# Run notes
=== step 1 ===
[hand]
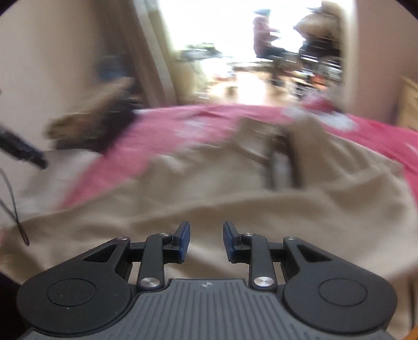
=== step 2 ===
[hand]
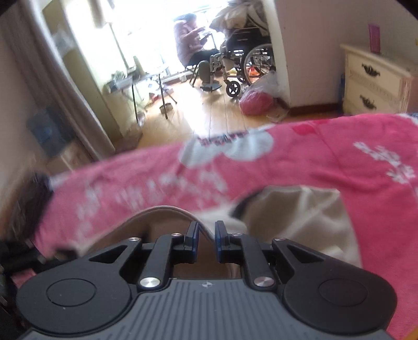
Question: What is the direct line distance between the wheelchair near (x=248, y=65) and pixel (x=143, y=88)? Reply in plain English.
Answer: Somewhere around 142.3 cm.

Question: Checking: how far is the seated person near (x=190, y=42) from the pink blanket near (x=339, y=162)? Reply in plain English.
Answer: Roughly 242.3 cm in a straight line.

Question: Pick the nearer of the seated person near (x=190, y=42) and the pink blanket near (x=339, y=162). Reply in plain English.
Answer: The pink blanket is nearer the lens.

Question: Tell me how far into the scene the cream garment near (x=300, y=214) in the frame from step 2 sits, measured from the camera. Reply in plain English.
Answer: Maybe 21.4 cm.

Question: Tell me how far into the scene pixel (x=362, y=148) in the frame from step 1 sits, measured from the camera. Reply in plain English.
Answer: It's about 26.7 cm away.

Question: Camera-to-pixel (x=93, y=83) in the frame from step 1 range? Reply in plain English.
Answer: Maybe 127.3 cm.

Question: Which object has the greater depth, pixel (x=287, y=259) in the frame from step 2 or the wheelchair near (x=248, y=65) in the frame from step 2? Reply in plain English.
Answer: The wheelchair near (x=248, y=65) in the frame from step 2 lies farther out.

